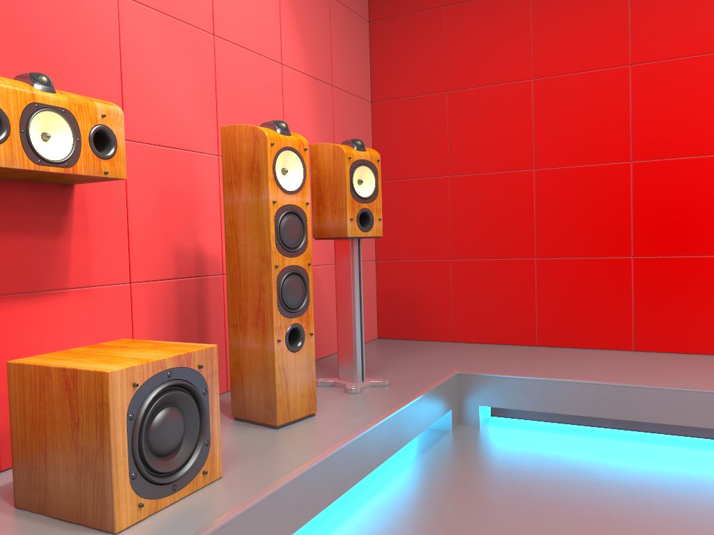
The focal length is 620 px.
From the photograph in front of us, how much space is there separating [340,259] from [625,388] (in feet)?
4.27

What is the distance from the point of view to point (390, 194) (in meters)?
3.87

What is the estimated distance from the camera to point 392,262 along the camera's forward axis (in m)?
3.89

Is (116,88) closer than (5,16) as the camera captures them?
No

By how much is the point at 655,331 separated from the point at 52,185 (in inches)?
113

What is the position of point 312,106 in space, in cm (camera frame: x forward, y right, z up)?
(326, -24, 85)

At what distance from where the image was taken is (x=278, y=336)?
6.81 ft

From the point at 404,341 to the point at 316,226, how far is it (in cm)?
139

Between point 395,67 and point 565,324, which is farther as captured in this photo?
point 395,67

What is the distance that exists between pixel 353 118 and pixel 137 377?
2.59m

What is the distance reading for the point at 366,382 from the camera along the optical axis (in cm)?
264

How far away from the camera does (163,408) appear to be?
149cm

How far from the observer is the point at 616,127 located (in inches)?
128

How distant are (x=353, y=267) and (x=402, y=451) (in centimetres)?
79

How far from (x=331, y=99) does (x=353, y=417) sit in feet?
6.36

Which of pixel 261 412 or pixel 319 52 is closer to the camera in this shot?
pixel 261 412

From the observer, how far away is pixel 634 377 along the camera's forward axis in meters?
2.67

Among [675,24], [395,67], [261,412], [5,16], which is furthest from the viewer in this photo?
[395,67]

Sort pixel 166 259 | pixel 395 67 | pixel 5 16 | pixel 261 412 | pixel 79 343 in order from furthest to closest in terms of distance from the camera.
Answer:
pixel 395 67
pixel 166 259
pixel 261 412
pixel 79 343
pixel 5 16

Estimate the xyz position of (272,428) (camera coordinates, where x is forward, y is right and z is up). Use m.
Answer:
(2.09, -0.28, -0.55)

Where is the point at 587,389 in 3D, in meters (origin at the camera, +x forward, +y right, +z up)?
(2.63, 0.98, -0.52)

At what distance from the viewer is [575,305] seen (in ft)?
11.2

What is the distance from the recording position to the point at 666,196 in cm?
317
